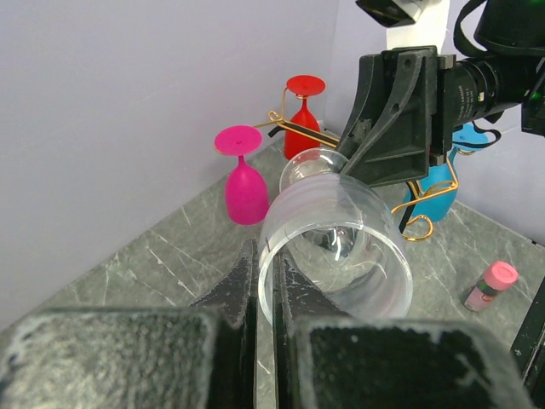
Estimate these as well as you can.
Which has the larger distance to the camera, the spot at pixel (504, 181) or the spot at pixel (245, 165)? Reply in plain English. Of the spot at pixel (504, 181) and the spot at pixel (245, 165), the camera is farther from the spot at pixel (504, 181).
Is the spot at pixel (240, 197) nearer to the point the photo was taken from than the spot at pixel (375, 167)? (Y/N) N
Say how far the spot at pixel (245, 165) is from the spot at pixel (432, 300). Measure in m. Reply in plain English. The spot at pixel (432, 300) lies at a distance from the spot at pixel (245, 165) of about 0.450 m.
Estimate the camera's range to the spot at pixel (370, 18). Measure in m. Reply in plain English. Along the camera's viewing axis, the spot at pixel (370, 18) is 0.762 m out.
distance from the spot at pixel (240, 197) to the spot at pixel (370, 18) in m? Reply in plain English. The distance separating the spot at pixel (240, 197) and the spot at pixel (370, 18) is roughly 0.535 m.
